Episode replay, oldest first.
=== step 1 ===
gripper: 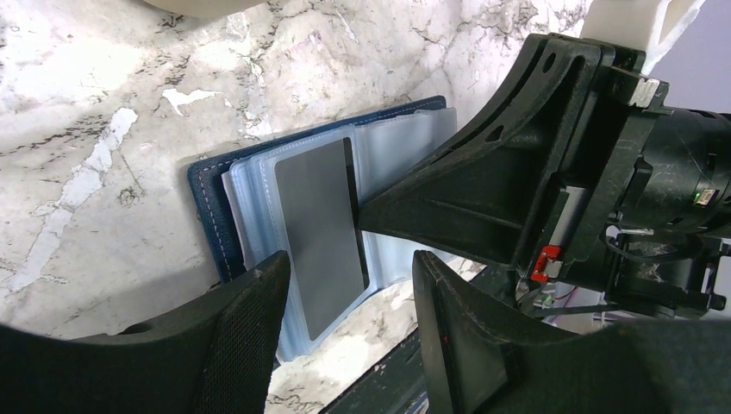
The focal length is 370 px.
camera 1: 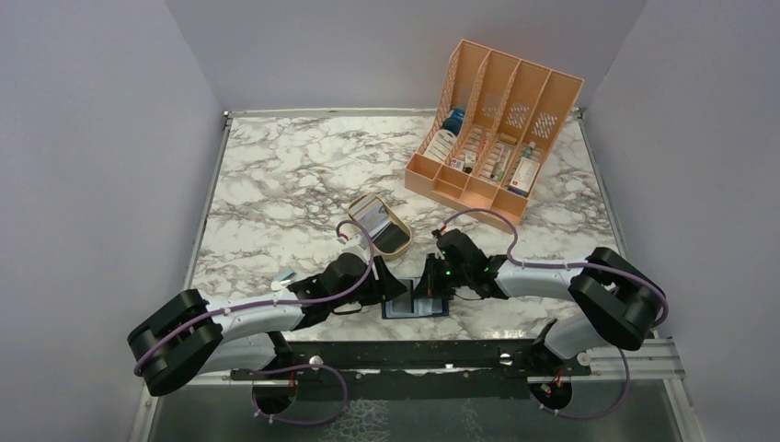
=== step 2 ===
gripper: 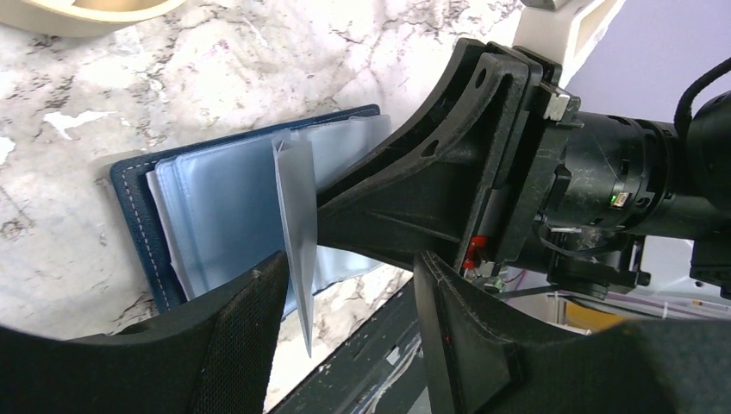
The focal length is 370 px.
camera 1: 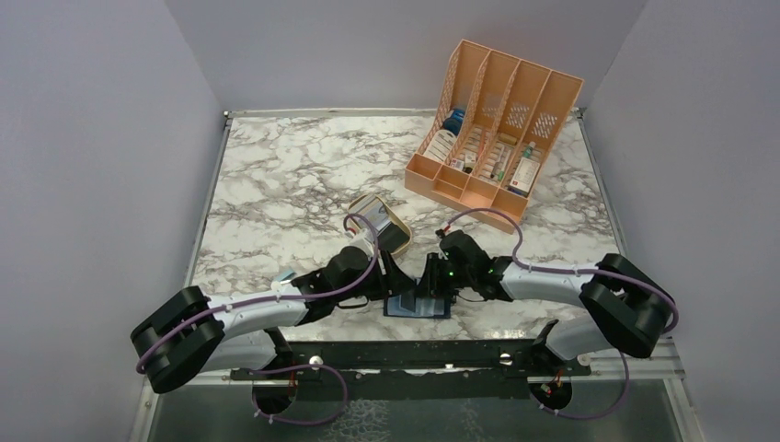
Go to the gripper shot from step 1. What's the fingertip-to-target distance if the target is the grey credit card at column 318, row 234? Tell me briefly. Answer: 1.2 inches away.
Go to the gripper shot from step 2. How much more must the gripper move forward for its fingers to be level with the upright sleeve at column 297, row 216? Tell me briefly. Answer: Around 0.6 inches forward.
